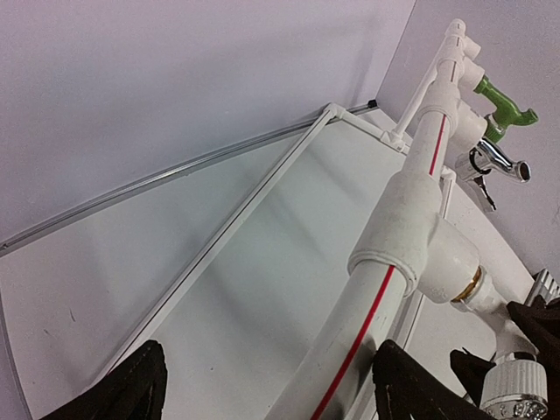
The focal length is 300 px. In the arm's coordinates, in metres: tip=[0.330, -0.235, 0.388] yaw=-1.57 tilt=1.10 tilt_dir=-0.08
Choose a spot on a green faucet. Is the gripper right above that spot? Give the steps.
Green faucet: pixel (506, 115)
Where the gripper would land: (233, 388)
Gap right in the image ≈ 0.311 m
Gap up in the image ≈ 0.257 m
Image right, in the arm's axes = (cos(yaw), sin(yaw)) = (cos(-1.57), sin(-1.57)) = (0.001, -1.000)
Image up, in the arm's axes = (-sin(yaw), cos(yaw)) = (1.000, 0.001)
Move = gap right × image right + gap up × image up = 0.311 × (0.001, -1.000) + 0.257 × (1.000, 0.001) = (0.257, -0.311) m
Goal = tip + move = (0.330, -0.235) + (0.257, -0.311) = (0.587, -0.546) m
Distance to move = √(0.257² + (-0.311)²) = 0.403 m
Lined up (within 0.02 m)? 0.403 ≥ 0.02, so no
